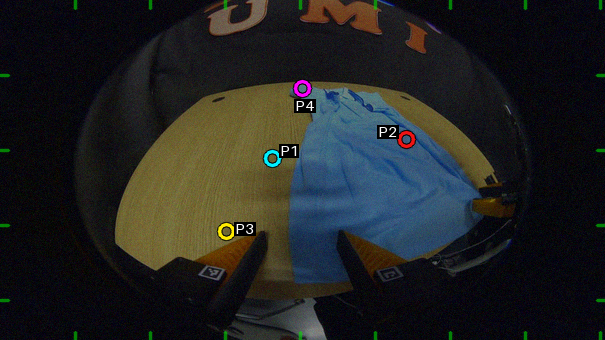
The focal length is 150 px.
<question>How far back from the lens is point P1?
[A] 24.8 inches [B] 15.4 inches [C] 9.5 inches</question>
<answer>C</answer>
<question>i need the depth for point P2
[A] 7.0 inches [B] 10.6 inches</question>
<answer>B</answer>
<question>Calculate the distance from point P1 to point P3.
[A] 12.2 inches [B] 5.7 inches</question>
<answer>B</answer>
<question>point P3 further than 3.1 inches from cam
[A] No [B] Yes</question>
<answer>B</answer>
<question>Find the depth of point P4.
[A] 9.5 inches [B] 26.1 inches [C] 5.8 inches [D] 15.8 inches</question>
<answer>D</answer>
